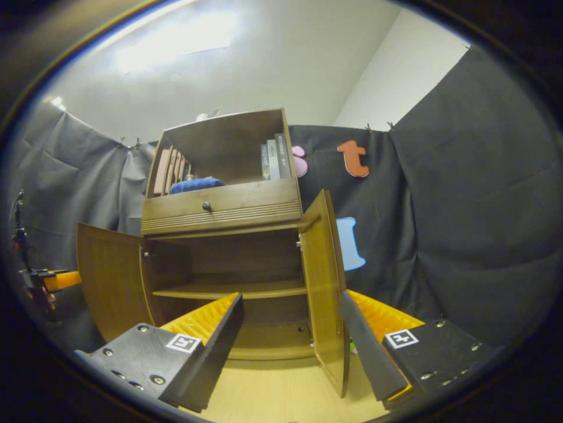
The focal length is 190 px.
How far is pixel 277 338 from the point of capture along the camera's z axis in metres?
0.631

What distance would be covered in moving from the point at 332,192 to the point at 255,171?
1.497 feet

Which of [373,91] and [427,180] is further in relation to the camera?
[373,91]

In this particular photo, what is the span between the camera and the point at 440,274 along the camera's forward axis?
0.700 metres

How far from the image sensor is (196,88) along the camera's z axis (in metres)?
1.595

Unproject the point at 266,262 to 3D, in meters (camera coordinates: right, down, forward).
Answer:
(-0.072, 0.272, 0.858)

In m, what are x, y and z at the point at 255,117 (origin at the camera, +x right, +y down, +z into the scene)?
(-0.126, -0.511, 0.792)

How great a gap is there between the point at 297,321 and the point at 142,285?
733 mm

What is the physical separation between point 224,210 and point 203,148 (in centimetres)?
62.2

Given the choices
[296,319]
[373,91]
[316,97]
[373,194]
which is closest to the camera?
[296,319]

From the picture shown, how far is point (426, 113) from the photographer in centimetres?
78.9

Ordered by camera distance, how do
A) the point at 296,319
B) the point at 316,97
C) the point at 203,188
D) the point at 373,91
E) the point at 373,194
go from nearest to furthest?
the point at 203,188, the point at 296,319, the point at 373,194, the point at 373,91, the point at 316,97

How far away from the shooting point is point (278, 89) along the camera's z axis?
1.880 meters

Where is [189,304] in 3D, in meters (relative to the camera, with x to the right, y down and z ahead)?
(-0.433, 0.479, 0.697)

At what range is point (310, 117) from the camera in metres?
2.414

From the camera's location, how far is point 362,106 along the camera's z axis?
1675mm

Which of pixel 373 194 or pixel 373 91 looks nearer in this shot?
pixel 373 194

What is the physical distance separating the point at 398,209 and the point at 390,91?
4.217ft

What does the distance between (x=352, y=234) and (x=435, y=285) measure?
2.069ft

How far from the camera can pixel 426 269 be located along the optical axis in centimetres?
81.2

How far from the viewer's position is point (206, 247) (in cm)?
85.6

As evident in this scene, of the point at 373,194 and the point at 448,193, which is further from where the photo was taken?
the point at 373,194

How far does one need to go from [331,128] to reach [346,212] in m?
0.689
